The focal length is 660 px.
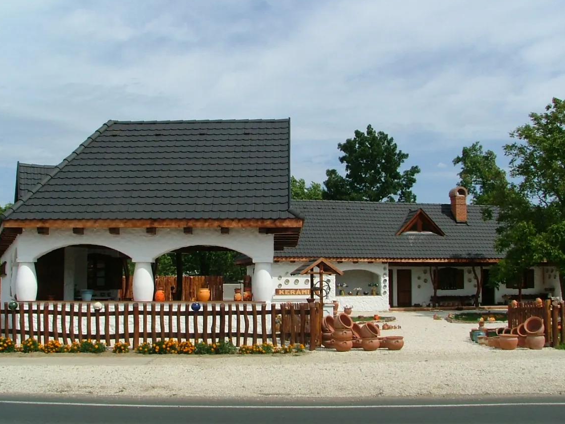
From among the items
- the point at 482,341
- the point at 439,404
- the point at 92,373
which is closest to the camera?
the point at 439,404

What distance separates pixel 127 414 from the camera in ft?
27.6

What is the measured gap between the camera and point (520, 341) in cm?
1570

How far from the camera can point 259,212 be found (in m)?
15.7

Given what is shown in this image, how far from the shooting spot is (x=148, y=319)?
609 inches

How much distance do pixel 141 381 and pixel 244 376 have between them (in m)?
1.71

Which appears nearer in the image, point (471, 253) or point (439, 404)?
point (439, 404)

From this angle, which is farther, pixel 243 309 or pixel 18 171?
pixel 18 171

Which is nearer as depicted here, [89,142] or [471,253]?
[89,142]

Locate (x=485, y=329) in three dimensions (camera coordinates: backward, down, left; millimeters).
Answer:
(-19102, 3377, -5858)

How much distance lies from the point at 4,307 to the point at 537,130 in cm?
2117

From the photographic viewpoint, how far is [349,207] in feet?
124

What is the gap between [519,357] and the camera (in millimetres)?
13896

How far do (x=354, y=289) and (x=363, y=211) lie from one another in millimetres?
5565

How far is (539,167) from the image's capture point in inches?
1049

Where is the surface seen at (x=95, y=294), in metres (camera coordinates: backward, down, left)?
(-22.33, 2.79, 6.32)

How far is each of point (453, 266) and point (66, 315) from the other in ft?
79.6

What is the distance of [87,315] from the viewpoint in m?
14.8

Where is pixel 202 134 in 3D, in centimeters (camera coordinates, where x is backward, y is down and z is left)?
(-1942, -227, 236)

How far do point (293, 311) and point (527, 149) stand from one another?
56.1 ft

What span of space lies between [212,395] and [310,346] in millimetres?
5106

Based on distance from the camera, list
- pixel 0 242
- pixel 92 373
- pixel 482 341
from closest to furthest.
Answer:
pixel 92 373 < pixel 482 341 < pixel 0 242

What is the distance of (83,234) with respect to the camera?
640 inches
